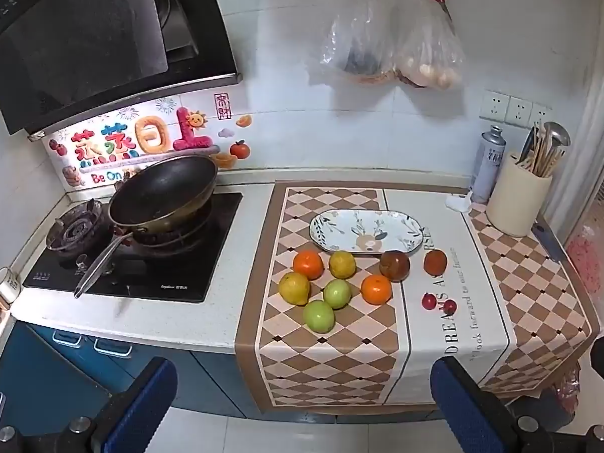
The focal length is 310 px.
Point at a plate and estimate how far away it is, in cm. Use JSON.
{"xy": [357, 232], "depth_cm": 73.8}
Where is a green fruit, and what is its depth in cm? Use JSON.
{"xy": [319, 315], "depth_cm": 54.8}
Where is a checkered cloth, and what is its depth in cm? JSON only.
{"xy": [544, 308], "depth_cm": 55.2}
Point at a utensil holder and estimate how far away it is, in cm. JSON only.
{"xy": [519, 193], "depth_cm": 63.1}
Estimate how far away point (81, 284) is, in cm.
45.7
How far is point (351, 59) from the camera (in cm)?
53.7
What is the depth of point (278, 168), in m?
0.901
